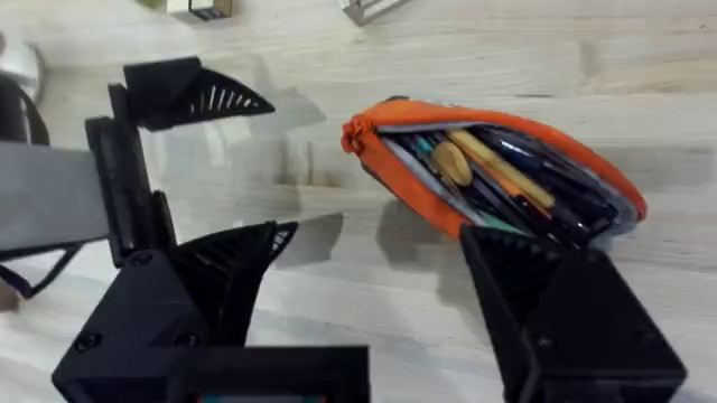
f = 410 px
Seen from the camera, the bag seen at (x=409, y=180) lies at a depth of 34 cm.
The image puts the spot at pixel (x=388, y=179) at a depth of 36 cm.
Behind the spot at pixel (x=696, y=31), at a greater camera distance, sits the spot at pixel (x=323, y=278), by 11 cm.
